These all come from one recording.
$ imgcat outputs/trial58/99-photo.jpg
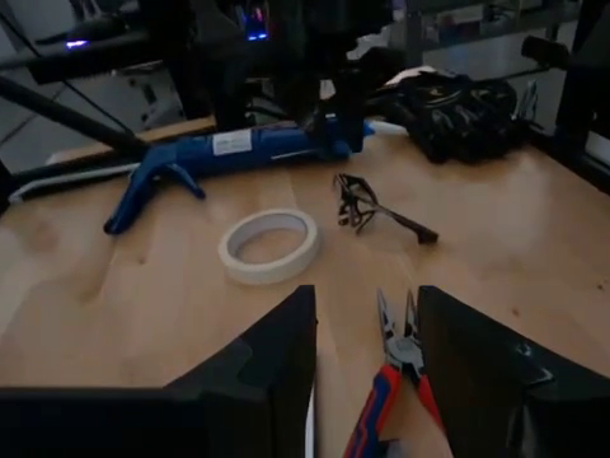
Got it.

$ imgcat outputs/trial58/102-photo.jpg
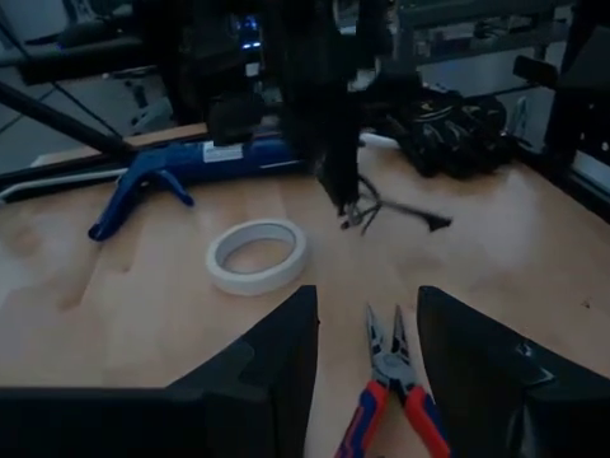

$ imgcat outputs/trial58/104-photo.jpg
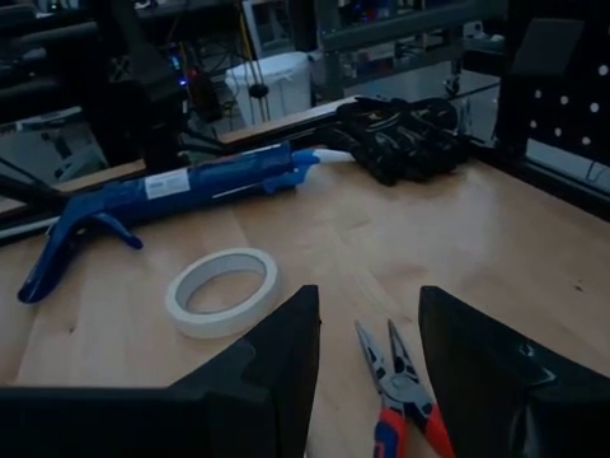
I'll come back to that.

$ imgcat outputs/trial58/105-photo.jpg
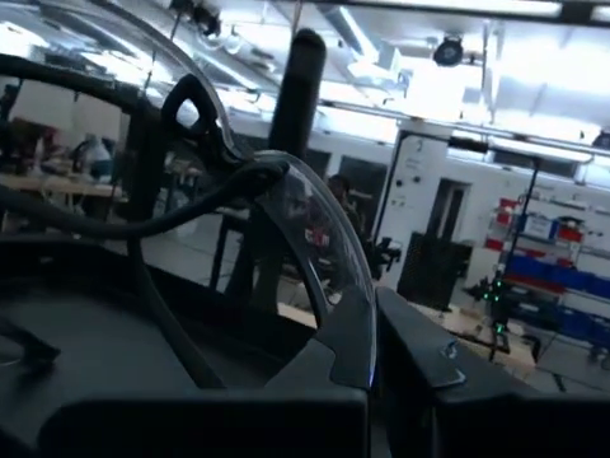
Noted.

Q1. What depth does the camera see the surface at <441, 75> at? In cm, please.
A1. 453.0

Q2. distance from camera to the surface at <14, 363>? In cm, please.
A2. 28.0

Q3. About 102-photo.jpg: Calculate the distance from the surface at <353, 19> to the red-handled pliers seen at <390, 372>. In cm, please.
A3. 24.7

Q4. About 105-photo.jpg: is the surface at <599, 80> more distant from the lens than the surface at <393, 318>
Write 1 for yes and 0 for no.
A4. 1

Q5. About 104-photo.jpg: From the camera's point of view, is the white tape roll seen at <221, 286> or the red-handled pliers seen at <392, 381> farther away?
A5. white tape roll

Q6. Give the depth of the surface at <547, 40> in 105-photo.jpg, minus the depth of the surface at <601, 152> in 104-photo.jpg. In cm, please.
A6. 303.2

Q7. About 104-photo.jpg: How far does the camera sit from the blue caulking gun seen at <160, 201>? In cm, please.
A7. 50.4

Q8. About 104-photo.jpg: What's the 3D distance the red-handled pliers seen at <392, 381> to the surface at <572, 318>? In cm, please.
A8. 14.2

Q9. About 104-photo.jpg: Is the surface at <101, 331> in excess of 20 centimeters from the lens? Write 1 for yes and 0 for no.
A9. 1

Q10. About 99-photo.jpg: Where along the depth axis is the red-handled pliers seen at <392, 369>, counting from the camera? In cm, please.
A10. 25.8

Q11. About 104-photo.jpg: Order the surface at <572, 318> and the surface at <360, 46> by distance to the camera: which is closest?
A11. surface at <572, 318>

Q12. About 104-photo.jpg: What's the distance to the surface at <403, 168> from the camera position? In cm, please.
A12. 48.8

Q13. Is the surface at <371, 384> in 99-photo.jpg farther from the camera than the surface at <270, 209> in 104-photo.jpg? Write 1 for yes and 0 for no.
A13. 0

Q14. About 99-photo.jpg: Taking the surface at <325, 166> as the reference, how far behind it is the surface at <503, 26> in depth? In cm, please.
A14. 172.8

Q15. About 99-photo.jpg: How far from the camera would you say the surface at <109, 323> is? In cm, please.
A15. 38.3

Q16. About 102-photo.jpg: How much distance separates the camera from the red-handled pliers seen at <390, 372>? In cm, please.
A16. 27.0

